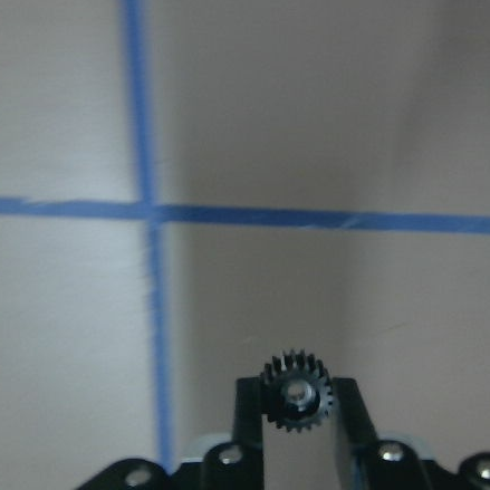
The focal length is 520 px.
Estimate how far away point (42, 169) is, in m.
0.261
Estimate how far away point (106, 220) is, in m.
0.269
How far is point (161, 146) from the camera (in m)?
0.257
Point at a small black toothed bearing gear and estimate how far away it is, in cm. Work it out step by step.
Pixel: (298, 400)
Endpoints: (294, 350), (300, 430)
Apparent size = sqrt((300 - 294)^2 + (430 - 350)^2) = 80 px
True size: about 2.3 cm
Distance = focal length * true size / apparent size = 520 * 2.3 / 80 = 14.9 cm
